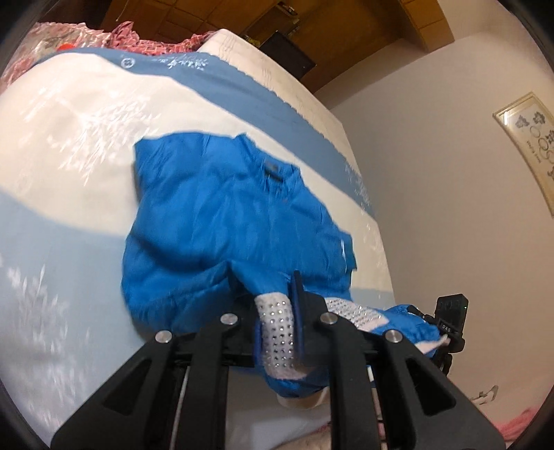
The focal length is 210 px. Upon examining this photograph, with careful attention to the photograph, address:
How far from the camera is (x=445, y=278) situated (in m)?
0.864

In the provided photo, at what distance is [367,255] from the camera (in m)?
0.687

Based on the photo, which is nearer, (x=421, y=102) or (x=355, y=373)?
(x=355, y=373)

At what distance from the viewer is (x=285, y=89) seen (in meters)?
0.770

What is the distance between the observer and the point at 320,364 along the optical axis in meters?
0.066

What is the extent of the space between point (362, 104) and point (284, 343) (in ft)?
8.062

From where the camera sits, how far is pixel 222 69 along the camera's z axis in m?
0.462

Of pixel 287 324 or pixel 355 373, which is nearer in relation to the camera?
pixel 355 373

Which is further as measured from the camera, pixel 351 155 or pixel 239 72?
pixel 351 155

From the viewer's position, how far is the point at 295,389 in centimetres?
8.5

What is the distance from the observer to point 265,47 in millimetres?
1134

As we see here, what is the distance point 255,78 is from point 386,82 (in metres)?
1.967

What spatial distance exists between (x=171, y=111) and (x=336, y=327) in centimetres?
38.7

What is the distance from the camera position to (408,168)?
137.7 cm

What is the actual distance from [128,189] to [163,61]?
0.343 m

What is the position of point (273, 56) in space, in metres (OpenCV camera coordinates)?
(-0.028, -1.271, 1.206)

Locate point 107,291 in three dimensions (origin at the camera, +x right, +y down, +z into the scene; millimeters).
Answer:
(-174, 66, 160)

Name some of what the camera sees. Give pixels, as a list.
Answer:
- blue garment [221,207]
